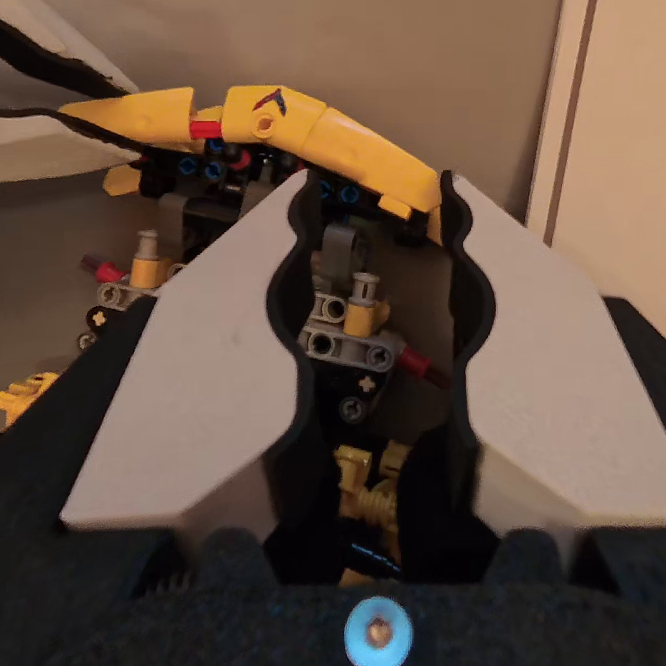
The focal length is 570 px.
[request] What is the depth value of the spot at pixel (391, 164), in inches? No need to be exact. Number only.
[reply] 5
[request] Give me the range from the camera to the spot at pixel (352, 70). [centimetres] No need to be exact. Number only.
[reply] 16
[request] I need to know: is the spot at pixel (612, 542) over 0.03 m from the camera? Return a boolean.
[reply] true
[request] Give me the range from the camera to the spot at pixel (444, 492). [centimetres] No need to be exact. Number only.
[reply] 16
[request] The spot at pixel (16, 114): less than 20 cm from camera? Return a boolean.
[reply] true
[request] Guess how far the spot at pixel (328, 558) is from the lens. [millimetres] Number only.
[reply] 158
